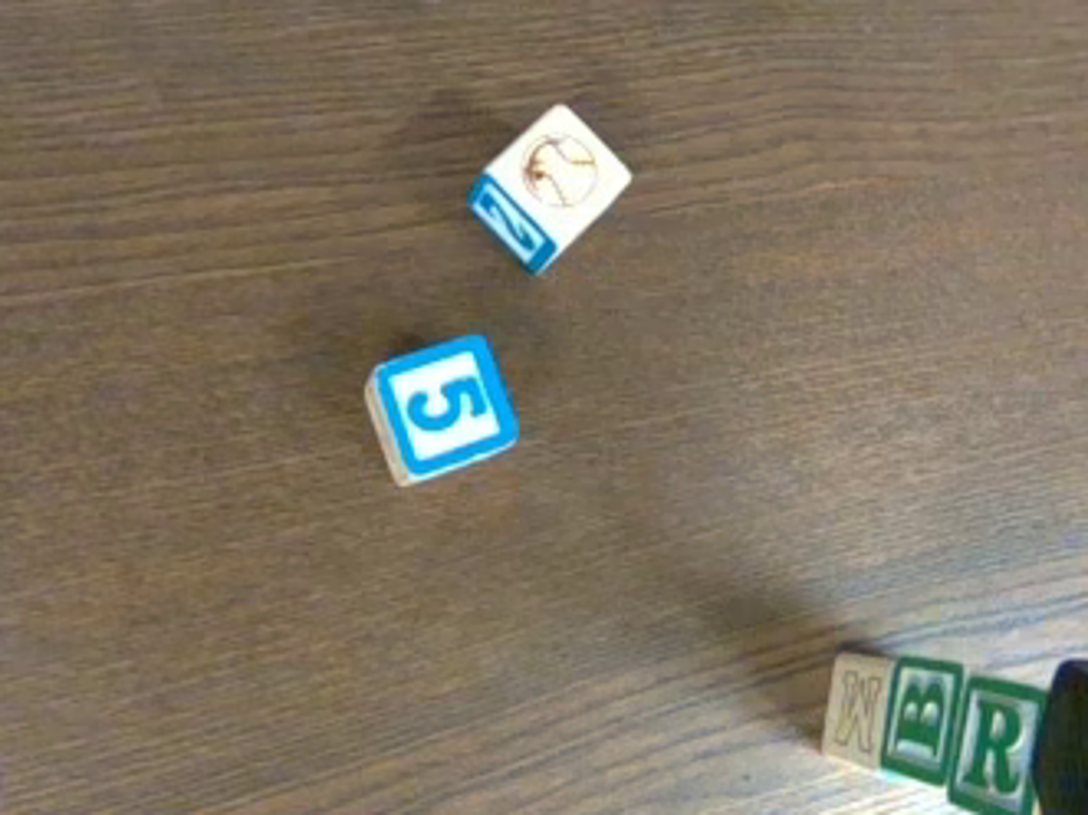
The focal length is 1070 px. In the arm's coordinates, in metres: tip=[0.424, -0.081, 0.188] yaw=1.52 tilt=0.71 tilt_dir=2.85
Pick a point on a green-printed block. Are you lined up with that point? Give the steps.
Green-printed block: pixel (1004, 708)
Going straight down, the gripper lands at: (368, 639)
Gap right in the picture ≈ 0.140 m
Gap up in the picture ≈ -0.012 m
Picture right, in the arm's axes = (cos(yaw), sin(yaw)) = (cos(1.52), sin(1.52)) = (0.051, 0.999)
Picture up, in the arm's axes = (-sin(yaw), cos(yaw)) = (-0.999, 0.051)
Move = gap right × picture right + gap up × picture up = 0.140 × (0.051, 0.999) + (-0.012) × (-0.999, 0.051) = (0.019, 0.139) m
Goal = tip + move = (0.424, -0.081) + (0.019, 0.139) = (0.443, 0.058) m
Length of the move = √(0.019² + 0.139²) = 0.140 m
Lined up (within 0.02 m)? 0.140 ≥ 0.02, so no
